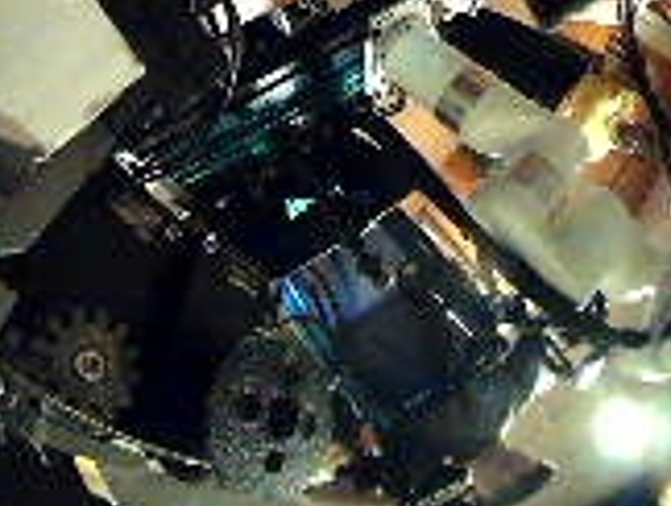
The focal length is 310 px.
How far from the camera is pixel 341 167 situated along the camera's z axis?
533mm

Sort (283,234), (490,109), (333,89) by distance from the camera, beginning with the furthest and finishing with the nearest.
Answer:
(283,234)
(333,89)
(490,109)

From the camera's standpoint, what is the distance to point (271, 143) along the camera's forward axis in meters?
0.453

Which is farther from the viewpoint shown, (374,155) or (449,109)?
(374,155)

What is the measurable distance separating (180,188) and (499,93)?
1.438 feet

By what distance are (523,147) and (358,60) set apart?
249 millimetres

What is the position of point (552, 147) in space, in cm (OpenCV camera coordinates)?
(24.0, -7.8, 31.5)

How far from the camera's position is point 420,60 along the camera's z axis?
1.188 feet

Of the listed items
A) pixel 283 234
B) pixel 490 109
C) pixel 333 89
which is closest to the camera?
pixel 490 109

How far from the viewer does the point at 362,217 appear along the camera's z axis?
0.445 m

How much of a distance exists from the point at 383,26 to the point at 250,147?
257 millimetres

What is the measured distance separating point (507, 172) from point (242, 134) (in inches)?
13.01

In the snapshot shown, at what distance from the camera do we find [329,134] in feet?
1.726

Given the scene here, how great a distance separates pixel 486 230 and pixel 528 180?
68 millimetres

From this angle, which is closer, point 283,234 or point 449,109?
point 449,109

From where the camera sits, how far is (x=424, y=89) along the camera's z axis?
0.378m

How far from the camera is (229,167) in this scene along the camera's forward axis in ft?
1.487

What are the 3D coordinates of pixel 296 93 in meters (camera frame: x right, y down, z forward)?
(-0.050, -0.201, 0.380)

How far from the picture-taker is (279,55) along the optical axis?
12.49 inches

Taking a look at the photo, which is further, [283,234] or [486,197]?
[283,234]

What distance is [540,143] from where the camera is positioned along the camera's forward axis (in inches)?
12.67

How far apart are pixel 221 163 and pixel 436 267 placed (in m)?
0.620

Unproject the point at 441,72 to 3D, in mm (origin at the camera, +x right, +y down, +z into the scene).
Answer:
(143, -206, 353)
